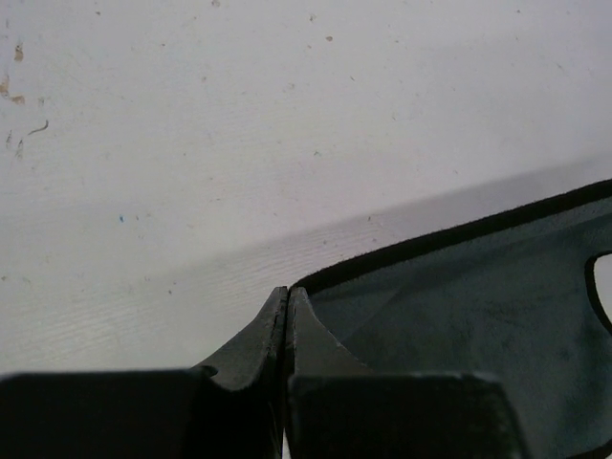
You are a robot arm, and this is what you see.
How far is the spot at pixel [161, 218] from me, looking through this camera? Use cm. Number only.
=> 26.9
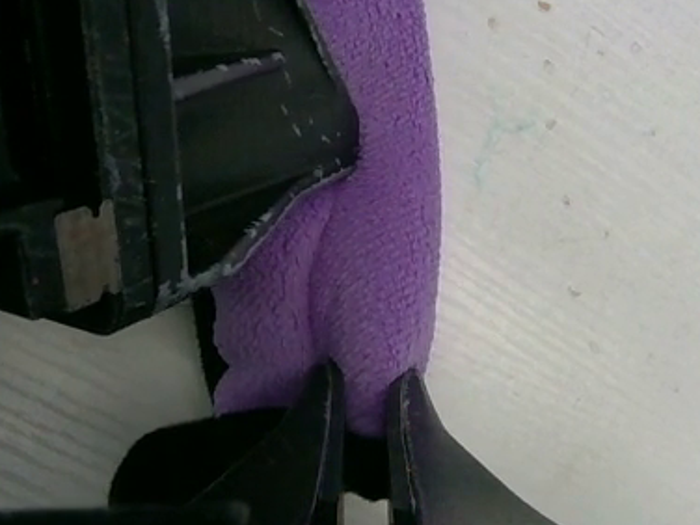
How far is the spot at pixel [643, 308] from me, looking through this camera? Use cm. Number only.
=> 19.2
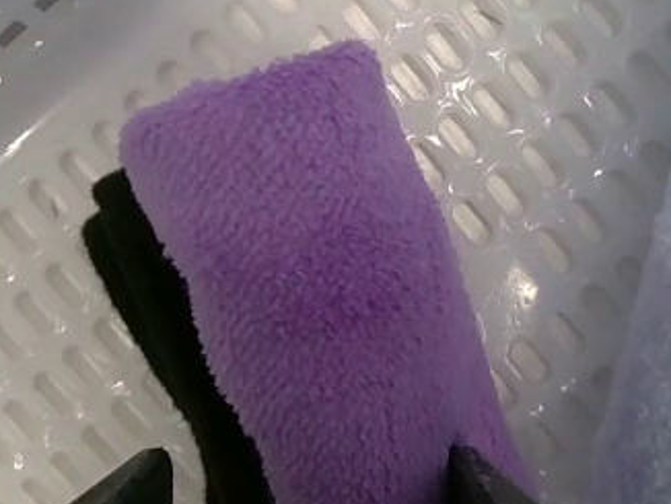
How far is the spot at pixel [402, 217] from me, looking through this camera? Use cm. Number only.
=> 12.9
